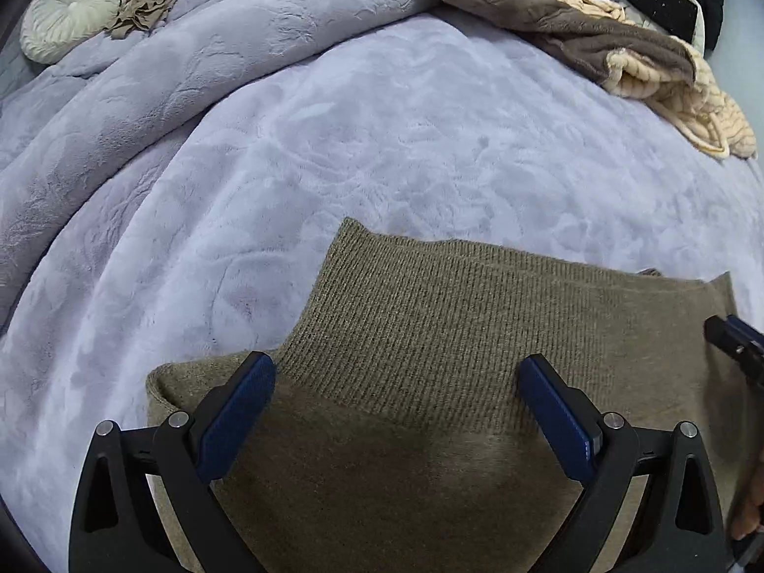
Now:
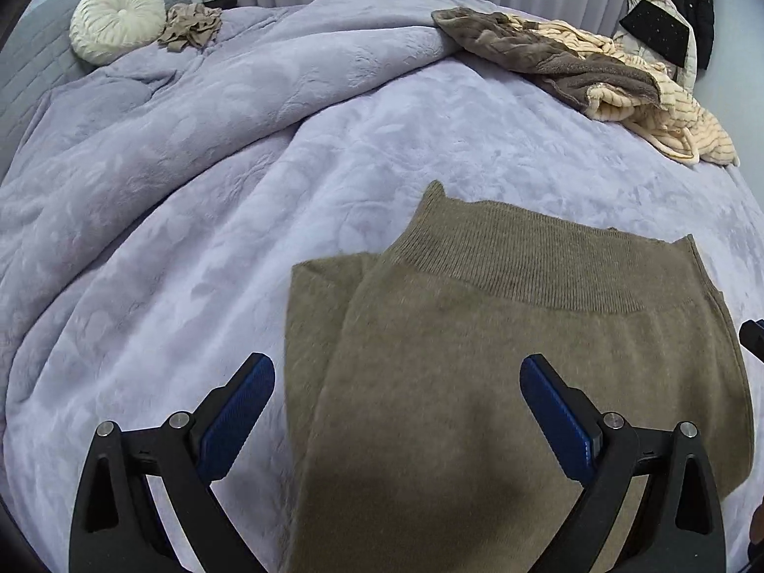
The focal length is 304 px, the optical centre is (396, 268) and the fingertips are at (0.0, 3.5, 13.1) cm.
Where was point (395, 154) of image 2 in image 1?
[309, 155]
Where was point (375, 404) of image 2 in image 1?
out of view
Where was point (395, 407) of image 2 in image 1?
out of view
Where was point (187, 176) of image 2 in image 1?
[65, 214]
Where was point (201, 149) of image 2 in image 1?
[71, 179]
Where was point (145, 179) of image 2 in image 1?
[22, 230]
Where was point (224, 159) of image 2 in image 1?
[104, 184]
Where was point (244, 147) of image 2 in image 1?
[128, 163]
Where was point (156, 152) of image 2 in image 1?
[29, 192]
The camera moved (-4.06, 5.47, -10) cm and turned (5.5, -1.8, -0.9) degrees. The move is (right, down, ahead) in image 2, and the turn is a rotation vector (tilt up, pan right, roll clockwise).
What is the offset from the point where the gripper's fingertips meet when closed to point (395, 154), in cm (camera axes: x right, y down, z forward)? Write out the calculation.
In image 1: (309, 155)
Lens distortion: small
Corrected for the turn = (309, 155) rotated by (-5.5, 1.8, 0.9) degrees = (323, 187)
Shift in x = 323 − 395 = -72 px
Pixels from centre = 323 − 396 = -73 px
Depth = (focal length × move right − pixels from centre × move ahead) ÷ shift = (304 × (-4.06) − (-73) × (-10)) ÷ (-72) = (-1234.24 − 730) ÷ (-72) = -1964.24 ÷ (-72) = 27.3 cm
Right of the camera ≈ -0.1 cm
Down from the camera ≈ -10.8 cm
From the fingertips = (right, down, depth) − fingertips = (-0.1, -10.8, 27.3) − (0.0, 3.5, 13.1) = (-0.1, -14.3, 14.2) cm
Would the fingertips close on that exact spot? no
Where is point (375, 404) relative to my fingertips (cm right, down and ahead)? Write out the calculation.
In image 1: out of view, so can't triangulate
Estimated depth ≈ 15.2 cm
Right of the camera ≈ -1.1 cm
Down from the camera ≈ 7.3 cm
From the fingertips = (right, down, depth) − fingertips = (-1.1, 7.3, 15.2) − (0.0, 3.5, 13.1) = (-1.1, 3.8, 2.1) cm
Would the fingertips close on that exact spot? no
